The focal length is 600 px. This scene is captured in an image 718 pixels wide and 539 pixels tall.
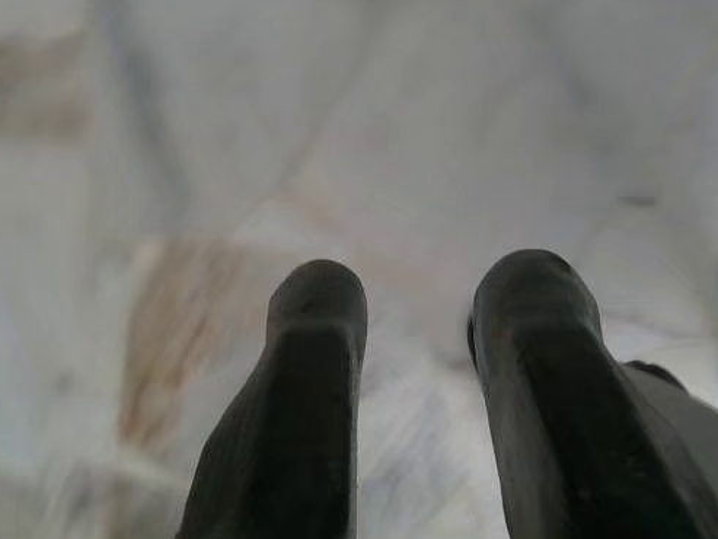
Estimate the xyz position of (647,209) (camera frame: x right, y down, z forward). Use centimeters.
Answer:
(28.9, -6.1, 57.7)

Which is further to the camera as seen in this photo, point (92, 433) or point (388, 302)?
point (92, 433)

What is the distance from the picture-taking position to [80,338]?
70.9cm

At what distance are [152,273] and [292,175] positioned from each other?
0.657ft

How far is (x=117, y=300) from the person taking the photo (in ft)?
2.273

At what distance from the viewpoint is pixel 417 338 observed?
627 mm

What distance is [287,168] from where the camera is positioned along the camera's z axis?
0.636 m

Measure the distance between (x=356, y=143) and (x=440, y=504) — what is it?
40.1 cm

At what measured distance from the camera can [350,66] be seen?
61.6 centimetres

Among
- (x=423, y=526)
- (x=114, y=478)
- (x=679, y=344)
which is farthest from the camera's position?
(x=114, y=478)

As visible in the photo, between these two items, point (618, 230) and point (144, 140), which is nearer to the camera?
point (618, 230)

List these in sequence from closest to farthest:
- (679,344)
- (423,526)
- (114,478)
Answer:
(679,344)
(423,526)
(114,478)

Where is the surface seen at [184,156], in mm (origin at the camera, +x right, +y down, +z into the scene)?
(-196, -127, 663)

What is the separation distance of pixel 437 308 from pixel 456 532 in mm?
248

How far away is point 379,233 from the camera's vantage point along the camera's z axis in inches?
24.62

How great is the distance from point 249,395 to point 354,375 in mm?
13

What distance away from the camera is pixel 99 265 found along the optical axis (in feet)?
2.294

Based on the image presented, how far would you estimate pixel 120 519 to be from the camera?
0.714 metres

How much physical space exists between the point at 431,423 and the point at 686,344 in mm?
273

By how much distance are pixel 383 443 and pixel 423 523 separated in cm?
9.9

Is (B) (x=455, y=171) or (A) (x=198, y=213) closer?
(B) (x=455, y=171)

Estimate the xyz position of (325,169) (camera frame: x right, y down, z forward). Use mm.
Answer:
(-36, -107, 629)

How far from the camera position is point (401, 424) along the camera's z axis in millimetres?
638
